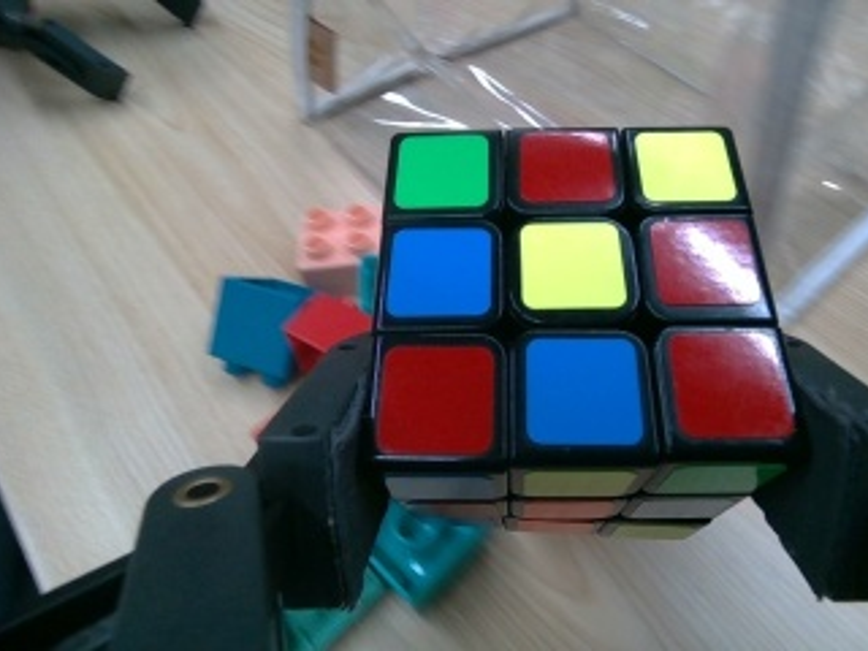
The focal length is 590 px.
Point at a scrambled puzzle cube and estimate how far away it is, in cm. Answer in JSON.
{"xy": [584, 402], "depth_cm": 7.5}
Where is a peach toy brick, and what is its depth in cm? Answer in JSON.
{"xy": [337, 240], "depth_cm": 23.2}
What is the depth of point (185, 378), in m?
0.216
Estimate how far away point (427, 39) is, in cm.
36.4
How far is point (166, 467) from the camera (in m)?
0.195
